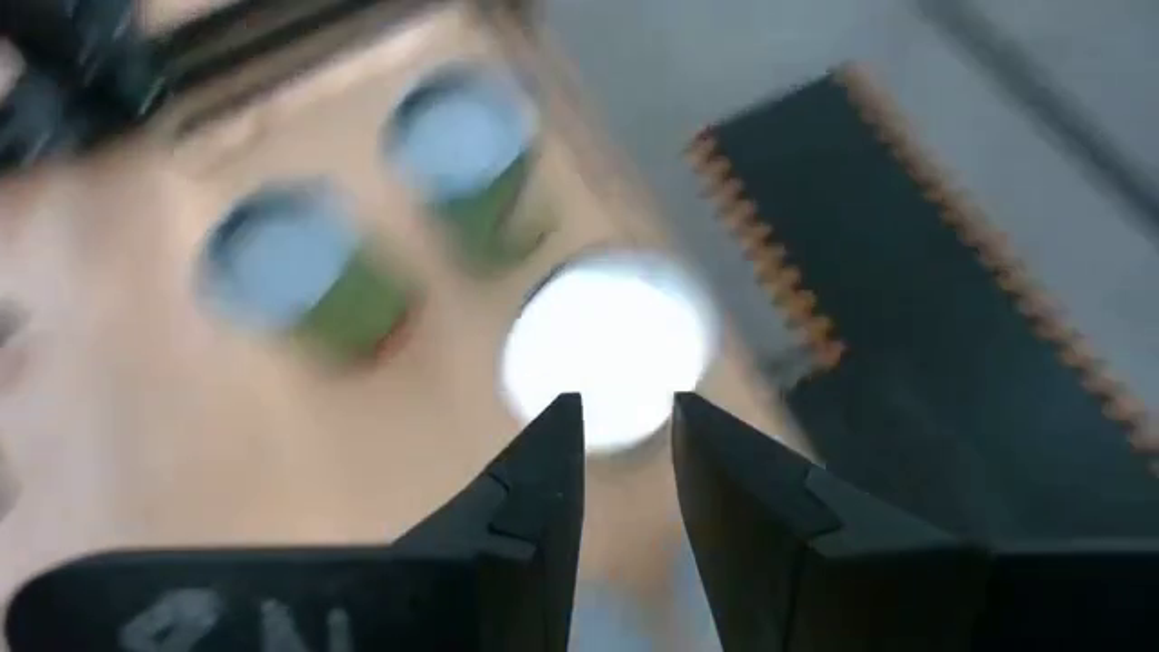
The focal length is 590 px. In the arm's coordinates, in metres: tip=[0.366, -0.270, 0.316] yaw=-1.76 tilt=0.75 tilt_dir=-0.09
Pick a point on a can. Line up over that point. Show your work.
Can: pixel (299, 281)
Spot straight below the gripper: (637, 505)
Error right in the picture ≈ -0.136 m
Error up in the picture ≈ 0.082 m
Picture right, in the arm's axes = (cos(yaw), sin(yaw)) = (cos(-1.76), sin(-1.76)) = (-0.188, -0.982)
Picture up, in the arm's axes = (-sin(yaw), cos(yaw)) = (0.982, -0.188)
Move = error right × picture right + error up × picture up = -0.136 × (-0.188, -0.982) + 0.082 × (0.982, -0.188) = (0.106, 0.118) m
Goal = tip + move = (0.366, -0.270) + (0.106, 0.118) = (0.472, -0.152) m
Distance to move = √(0.106² + 0.118²) = 0.159 m
Lined up to begin with (within 0.02 m)? 0.159 ≥ 0.02, so no
